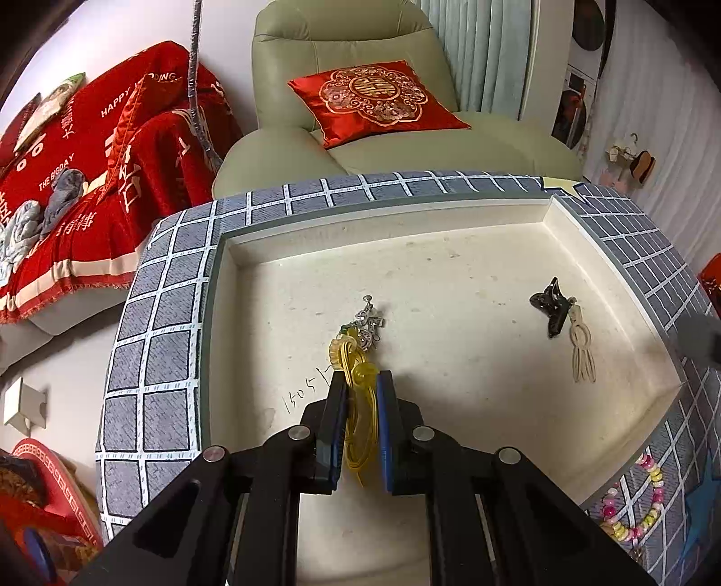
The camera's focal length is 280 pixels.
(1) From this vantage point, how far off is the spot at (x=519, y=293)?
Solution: 6.8 inches
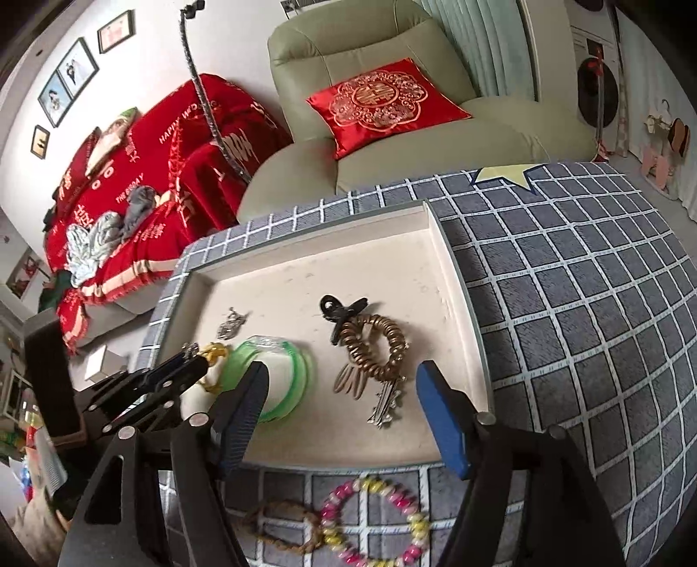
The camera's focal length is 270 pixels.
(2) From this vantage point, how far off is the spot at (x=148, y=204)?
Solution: 43.4 inches
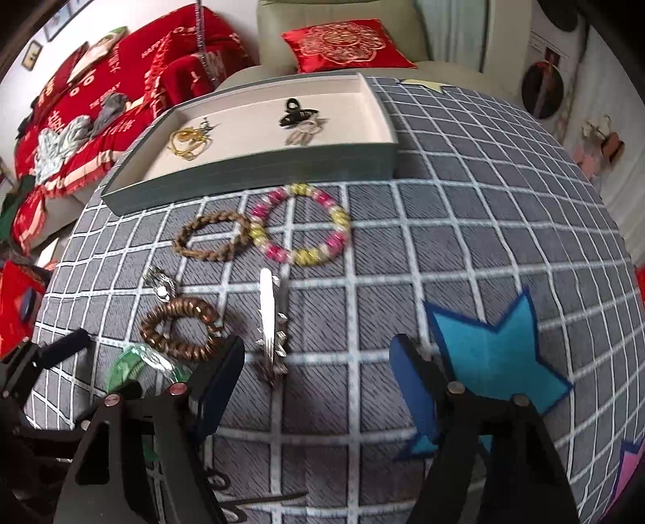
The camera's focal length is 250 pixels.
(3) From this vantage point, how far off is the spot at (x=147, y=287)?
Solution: 6.2 inches
